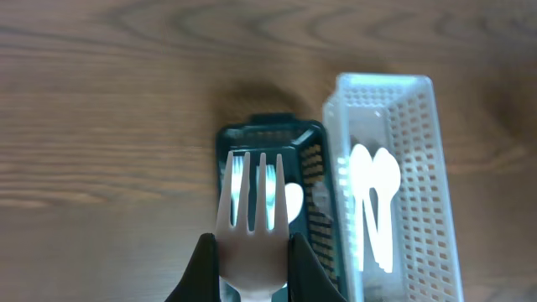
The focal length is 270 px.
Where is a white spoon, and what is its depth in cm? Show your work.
Pixel: (387, 176)
Edges: (386, 149), (386, 272)
Size in pixels = 272 − 149 = 123 px
Real size ≈ 17.5 cm
Depth = focal length × real size / size in pixels = 270 × 17.5 / 123 = 38.4 cm
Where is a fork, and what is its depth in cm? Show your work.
Pixel: (252, 250)
Edges: (216, 226), (288, 226)
Size in pixels = 288 − 216 = 72 px
Real size ≈ 2.3 cm
Depth = focal length × real size / size in pixels = 270 × 2.3 / 72 = 8.6 cm
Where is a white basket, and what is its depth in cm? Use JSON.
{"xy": [379, 110], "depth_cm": 42.0}
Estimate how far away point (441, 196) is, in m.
0.32
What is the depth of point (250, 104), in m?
0.39
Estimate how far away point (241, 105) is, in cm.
38.8
